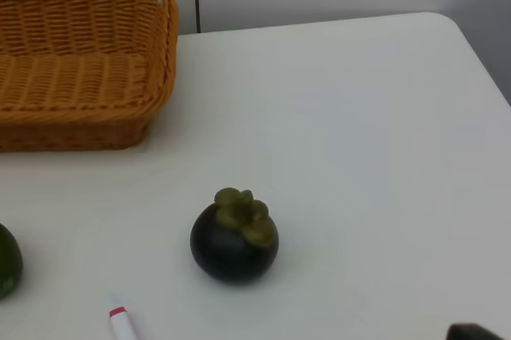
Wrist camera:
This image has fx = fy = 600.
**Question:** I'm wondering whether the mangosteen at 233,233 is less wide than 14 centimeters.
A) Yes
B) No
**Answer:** A)

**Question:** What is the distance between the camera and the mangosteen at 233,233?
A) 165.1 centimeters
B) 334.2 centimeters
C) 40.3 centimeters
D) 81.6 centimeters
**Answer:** C)

